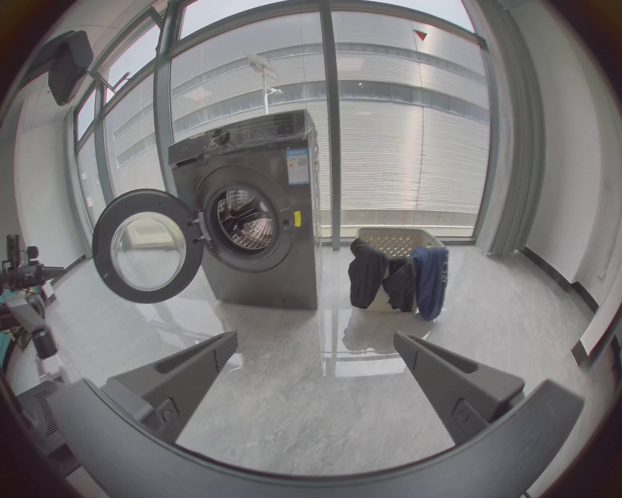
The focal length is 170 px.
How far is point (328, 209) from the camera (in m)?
1.33
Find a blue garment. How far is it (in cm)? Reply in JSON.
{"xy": [431, 262], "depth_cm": 56.6}
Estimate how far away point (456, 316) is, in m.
0.66
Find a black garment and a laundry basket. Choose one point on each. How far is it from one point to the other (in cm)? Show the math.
Black garment: pixel (370, 263), depth ≈ 61.2 cm
Laundry basket: pixel (396, 243), depth ≈ 84.0 cm
Offset in the image plane ≈ 24.6 cm
Depth offset = 84.0 − 61.2 = 22.8 cm
Total distance = √(offset in the image plane² + depth offset²) = √(24.6² + 22.8²) = 33.5 cm
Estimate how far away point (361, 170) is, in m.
1.20
